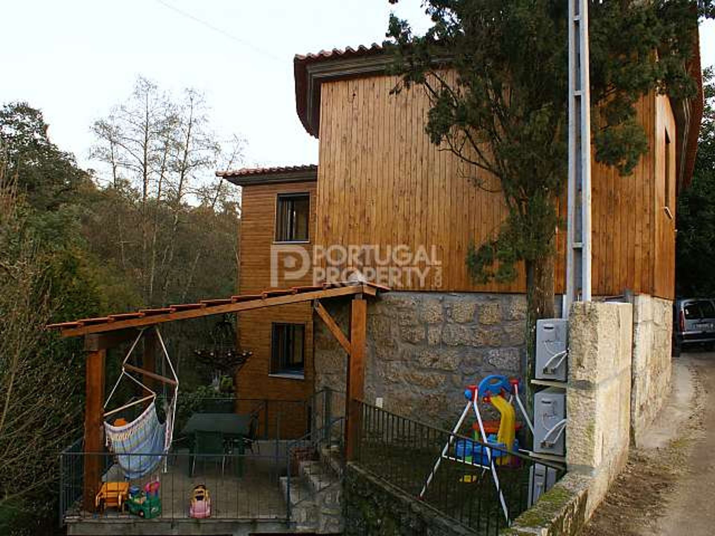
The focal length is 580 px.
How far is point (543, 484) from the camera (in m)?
4.62
